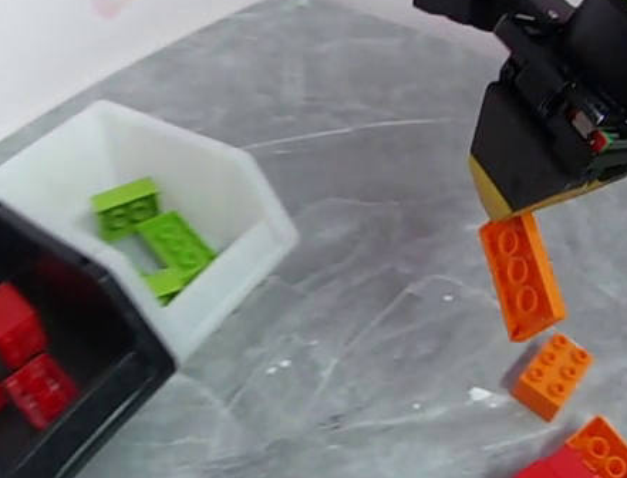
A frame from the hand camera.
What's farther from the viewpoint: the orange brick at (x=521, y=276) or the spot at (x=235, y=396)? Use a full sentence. Between the orange brick at (x=521, y=276) and the spot at (x=235, y=396), the one lying at greater depth is the spot at (x=235, y=396).
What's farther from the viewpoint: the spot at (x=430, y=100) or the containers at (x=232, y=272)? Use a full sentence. Between the spot at (x=430, y=100) and the containers at (x=232, y=272), the one lying at greater depth is the spot at (x=430, y=100).
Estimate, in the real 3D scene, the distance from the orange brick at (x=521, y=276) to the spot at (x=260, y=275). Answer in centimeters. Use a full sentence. The segment joining the orange brick at (x=521, y=276) and the spot at (x=260, y=275) has a length of 16 centimeters.
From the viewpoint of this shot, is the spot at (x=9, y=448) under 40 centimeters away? yes
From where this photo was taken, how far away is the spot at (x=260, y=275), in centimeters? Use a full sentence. Seen from the camera, the spot at (x=260, y=275) lies at a depth of 36 centimeters.
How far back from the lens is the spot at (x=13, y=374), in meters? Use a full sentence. In this image, the depth of the spot at (x=13, y=374) is roughly 0.30 meters.
